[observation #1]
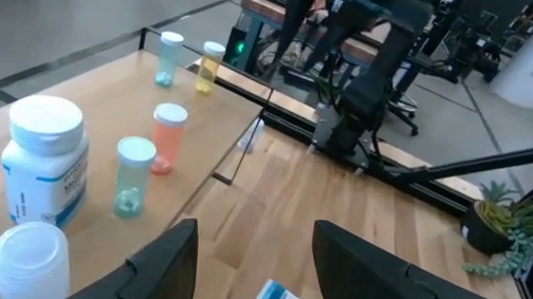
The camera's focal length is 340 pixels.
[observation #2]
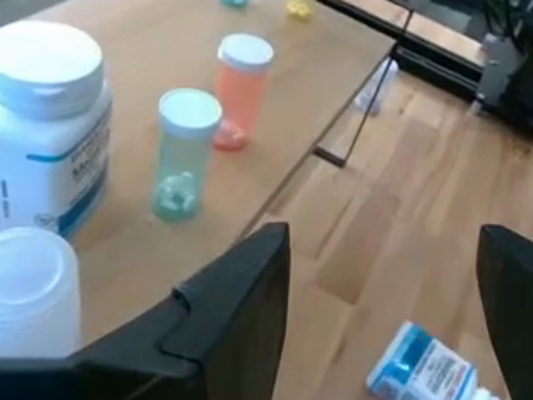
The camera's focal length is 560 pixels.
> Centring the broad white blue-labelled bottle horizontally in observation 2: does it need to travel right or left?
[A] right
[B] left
[A]
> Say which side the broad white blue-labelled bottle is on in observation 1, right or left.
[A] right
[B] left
[B]
